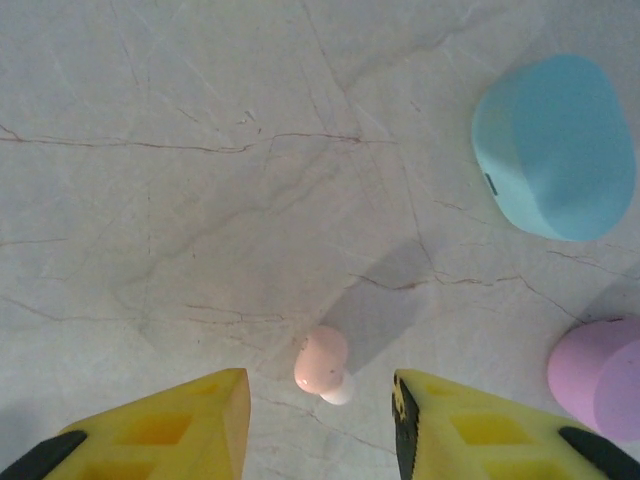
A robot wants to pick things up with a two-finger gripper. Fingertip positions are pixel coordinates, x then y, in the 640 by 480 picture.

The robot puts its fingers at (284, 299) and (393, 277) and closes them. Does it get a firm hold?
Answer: No

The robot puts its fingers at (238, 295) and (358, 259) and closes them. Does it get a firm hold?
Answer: No

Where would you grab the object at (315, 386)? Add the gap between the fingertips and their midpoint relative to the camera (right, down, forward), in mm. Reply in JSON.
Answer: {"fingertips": [[260, 383], [374, 348]], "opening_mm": 40, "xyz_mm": [1, 42, 131]}

